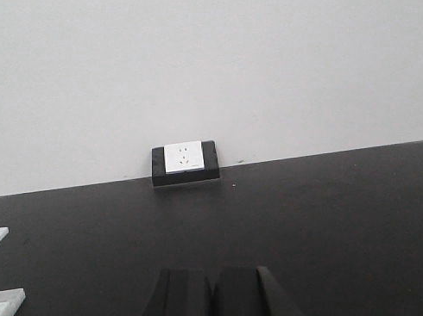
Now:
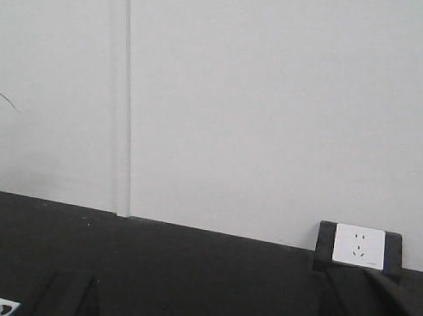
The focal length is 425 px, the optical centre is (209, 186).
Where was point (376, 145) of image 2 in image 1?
[173, 73]
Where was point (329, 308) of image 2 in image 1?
on the gripper
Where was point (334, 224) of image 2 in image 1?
[162, 147]
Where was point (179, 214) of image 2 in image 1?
[27, 183]
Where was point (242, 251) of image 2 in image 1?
[92, 193]
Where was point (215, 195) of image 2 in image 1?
[55, 154]
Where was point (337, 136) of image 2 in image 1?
[141, 73]
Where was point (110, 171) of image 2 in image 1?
out of view
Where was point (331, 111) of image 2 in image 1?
[129, 53]
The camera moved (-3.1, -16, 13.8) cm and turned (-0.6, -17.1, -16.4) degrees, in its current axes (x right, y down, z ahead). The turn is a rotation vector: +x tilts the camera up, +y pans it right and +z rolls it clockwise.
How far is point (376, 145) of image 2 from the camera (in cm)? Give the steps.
In image 1: (173, 73)
Lens distortion: small
With the camera's turn undone = (173, 73) rotated by (0.6, 17.1, 16.4) degrees = (335, 77)
Disparity in y = 77 - 145 = -68 px
Pixels from centre = 77 - 186 = -109 px
Depth = (focal length × move down - pixels from centre × move ahead) / disparity = (425 × (-16) - (-109) × 13.8) / (-68) = (-6800 - (-1504.2)) / (-68) = -5295.8 / (-68) = 77.9 cm
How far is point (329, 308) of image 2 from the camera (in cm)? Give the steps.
In image 1: it moves with the camera, so can't triangulate
Estimated depth ≈ 10.7 cm
